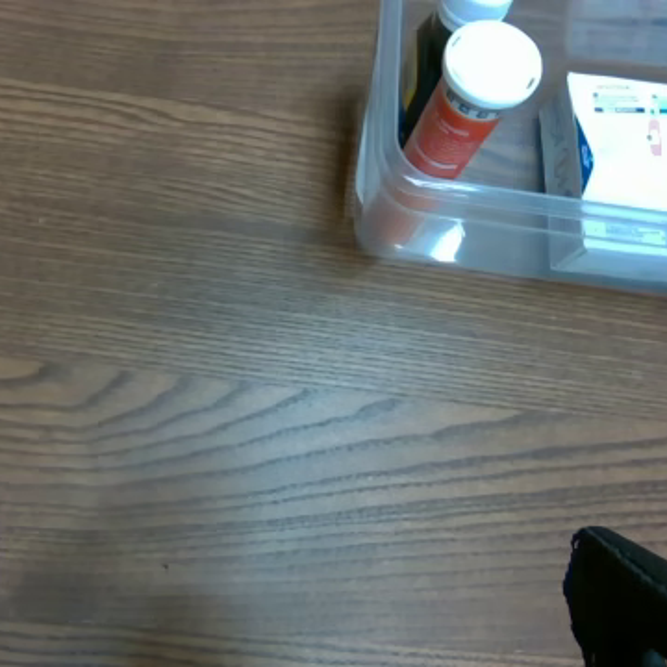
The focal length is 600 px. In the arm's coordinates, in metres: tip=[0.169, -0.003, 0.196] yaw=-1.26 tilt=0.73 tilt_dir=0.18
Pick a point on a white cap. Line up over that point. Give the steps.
White cap: pixel (491, 52)
Spot straight below the gripper: (226, 513)
Error right in the image ≈ 0.082 m
Error up in the image ≈ 0.156 m
Image right, in the arm's axes = (cos(yaw), sin(yaw)) = (cos(-1.26), sin(-1.26)) = (0.306, -0.952)
Image up, in the arm's axes = (-sin(yaw), cos(yaw)) = (0.952, 0.306)
Move = error right × image right + error up × image up = 0.082 × (0.306, -0.952) + 0.156 × (0.952, 0.306) = (0.174, -0.030) m
New position = tip + move = (0.169, -0.003) + (0.174, -0.030) = (0.343, -0.033) m
Distance to move = √(0.174² + (-0.030)²) = 0.177 m
Lined up already (within 0.02 m)? 0.177 ≥ 0.02, so no
